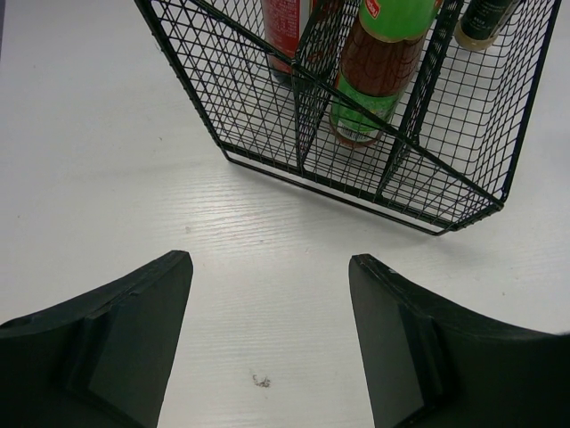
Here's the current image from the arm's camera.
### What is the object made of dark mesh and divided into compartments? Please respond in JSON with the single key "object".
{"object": "wire basket"}

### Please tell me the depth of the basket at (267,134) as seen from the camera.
Maybe 35.2 cm.

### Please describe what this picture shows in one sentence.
A black wire basket with compartments holding several containers rests on a pale surface, with two dark gripper fingers visible in the foreground.

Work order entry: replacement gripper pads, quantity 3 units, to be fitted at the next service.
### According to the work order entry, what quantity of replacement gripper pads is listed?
3 units

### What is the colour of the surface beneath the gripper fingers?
The surface is a pale greyish white.

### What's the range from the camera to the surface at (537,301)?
About 31.2 cm from the camera.

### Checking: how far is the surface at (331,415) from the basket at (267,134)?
Around 26.8 cm.

